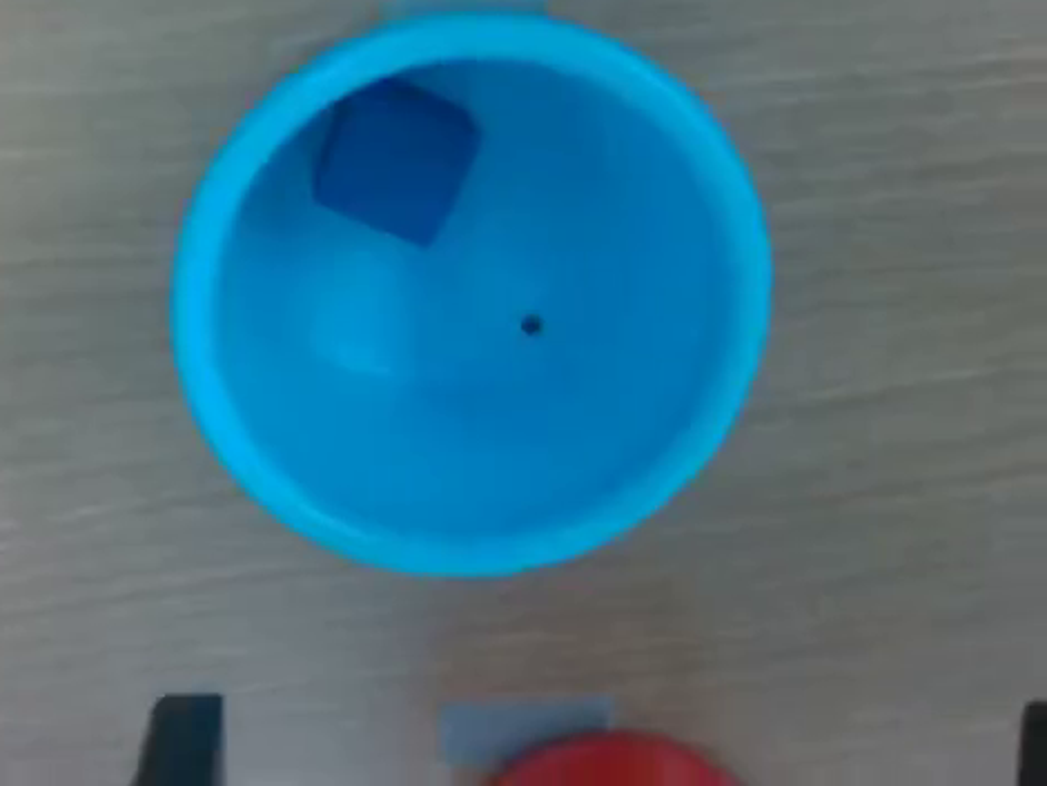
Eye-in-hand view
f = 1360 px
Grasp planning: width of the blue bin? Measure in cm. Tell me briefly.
10.0 centimetres
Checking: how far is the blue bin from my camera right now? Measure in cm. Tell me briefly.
Somewhere near 30.2 centimetres.
